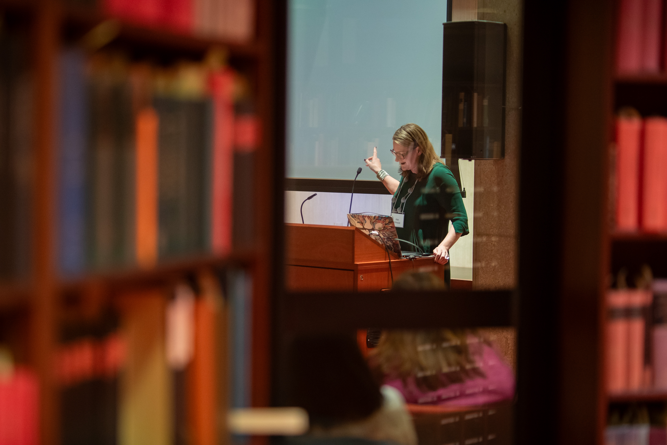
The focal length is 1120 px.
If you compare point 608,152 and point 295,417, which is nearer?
point 295,417

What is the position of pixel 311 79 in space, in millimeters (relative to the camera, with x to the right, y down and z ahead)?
(-87, -559, 4402)

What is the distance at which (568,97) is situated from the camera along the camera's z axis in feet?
11.9

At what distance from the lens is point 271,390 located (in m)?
3.27

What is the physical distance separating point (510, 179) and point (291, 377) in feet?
5.36

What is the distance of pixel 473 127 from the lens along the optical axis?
4.36m

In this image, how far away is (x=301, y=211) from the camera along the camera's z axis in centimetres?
454

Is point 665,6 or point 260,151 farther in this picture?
point 665,6

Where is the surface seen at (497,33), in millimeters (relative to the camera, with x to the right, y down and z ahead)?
(657, -758, 4516)

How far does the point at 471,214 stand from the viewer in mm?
4633

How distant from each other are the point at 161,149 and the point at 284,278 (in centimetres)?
126

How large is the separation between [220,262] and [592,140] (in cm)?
144

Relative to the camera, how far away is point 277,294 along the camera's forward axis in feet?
10.9

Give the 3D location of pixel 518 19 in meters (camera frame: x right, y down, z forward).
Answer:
(0.70, -0.78, 4.29)

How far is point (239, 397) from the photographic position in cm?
258

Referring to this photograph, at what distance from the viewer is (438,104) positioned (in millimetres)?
4363

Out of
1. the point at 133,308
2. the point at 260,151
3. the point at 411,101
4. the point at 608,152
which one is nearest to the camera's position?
the point at 133,308

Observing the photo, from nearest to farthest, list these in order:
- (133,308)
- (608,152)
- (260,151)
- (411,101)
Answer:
(133,308)
(260,151)
(608,152)
(411,101)

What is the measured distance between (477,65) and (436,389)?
4.15ft

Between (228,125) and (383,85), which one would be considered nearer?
(228,125)

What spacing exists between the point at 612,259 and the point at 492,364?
621mm

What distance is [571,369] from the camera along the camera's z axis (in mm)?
3590

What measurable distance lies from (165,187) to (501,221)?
2857 millimetres
